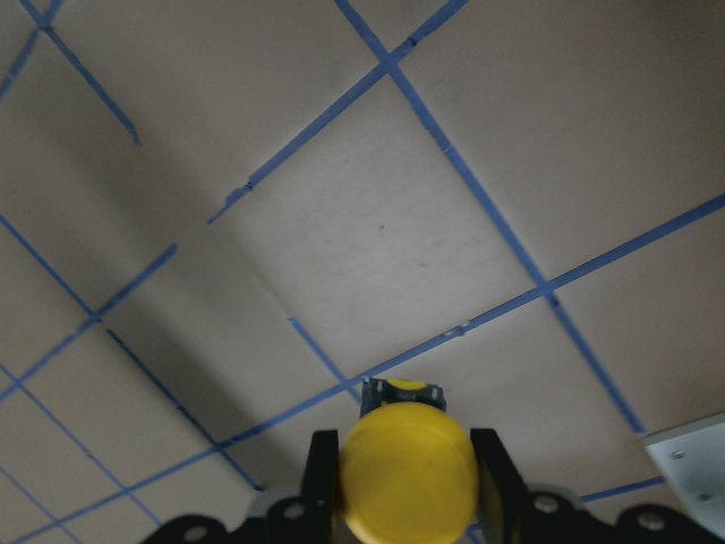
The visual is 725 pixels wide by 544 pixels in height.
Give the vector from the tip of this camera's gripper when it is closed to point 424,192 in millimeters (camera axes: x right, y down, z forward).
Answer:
(41, -129, 310)

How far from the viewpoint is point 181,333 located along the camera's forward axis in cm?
64.0

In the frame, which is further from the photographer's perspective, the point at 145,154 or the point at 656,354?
the point at 145,154

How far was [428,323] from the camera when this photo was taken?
0.534 metres

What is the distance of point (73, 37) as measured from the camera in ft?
1.631

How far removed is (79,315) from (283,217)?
1.130ft

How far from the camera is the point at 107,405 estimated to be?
2.460ft

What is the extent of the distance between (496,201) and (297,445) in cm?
41.1

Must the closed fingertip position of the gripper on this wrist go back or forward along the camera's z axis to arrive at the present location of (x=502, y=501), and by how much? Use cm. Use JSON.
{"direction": "back", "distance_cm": 4.0}

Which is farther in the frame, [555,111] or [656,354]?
[656,354]

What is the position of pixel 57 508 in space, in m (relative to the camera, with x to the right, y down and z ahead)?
(-0.549, 0.421, 0.934)

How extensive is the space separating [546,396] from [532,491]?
44.7cm

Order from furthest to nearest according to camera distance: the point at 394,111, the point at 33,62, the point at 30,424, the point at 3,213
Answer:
1. the point at 30,424
2. the point at 3,213
3. the point at 33,62
4. the point at 394,111

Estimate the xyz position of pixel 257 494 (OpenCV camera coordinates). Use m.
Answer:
(-0.152, 0.315, 0.745)

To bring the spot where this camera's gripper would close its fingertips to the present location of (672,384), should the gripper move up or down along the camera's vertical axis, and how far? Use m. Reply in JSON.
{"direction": "down", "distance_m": 0.047}

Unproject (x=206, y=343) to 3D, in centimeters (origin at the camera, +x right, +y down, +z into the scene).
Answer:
(-19.1, 8.7, 63.5)

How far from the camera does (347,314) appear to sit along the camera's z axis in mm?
557

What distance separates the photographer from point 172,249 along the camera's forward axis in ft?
1.913

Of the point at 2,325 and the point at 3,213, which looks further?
the point at 2,325

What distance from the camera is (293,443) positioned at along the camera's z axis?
67.5 centimetres

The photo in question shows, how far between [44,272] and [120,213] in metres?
0.168

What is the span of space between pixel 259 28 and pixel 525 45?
217 mm

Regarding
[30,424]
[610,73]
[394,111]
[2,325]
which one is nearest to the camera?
[610,73]

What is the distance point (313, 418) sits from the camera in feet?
2.113

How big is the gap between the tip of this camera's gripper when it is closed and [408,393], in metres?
0.029

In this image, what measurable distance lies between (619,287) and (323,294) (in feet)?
0.923

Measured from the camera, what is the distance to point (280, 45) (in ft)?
1.462
